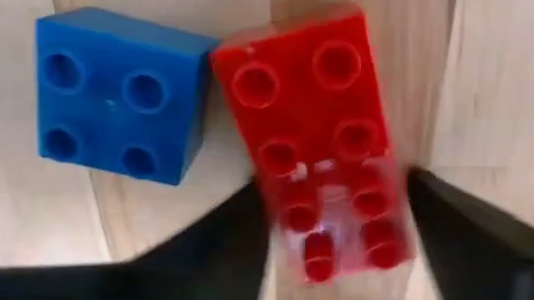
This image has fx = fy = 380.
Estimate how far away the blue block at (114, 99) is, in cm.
8.6
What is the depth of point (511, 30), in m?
0.093
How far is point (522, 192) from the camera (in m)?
0.113
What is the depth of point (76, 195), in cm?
11.3
